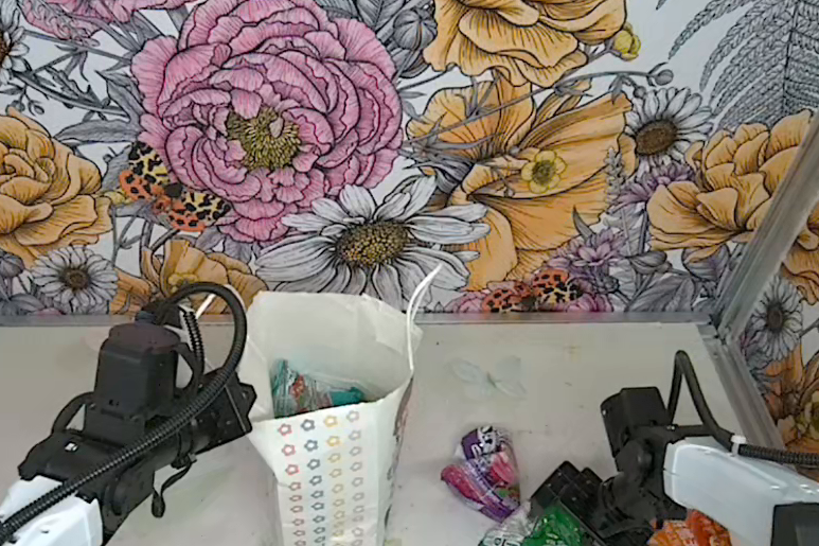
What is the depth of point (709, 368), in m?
1.195
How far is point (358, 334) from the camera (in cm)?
94.4
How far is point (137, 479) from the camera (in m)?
0.608
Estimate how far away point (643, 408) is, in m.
0.820
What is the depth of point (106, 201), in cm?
111.5
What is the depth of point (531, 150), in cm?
105.3
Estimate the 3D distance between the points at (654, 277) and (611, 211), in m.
0.160
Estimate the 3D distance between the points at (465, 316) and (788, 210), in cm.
46.6
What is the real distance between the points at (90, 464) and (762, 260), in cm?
103.0
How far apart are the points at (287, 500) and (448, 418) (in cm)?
36.1
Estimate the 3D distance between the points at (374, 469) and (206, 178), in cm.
48.4
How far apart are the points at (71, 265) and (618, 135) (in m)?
0.785
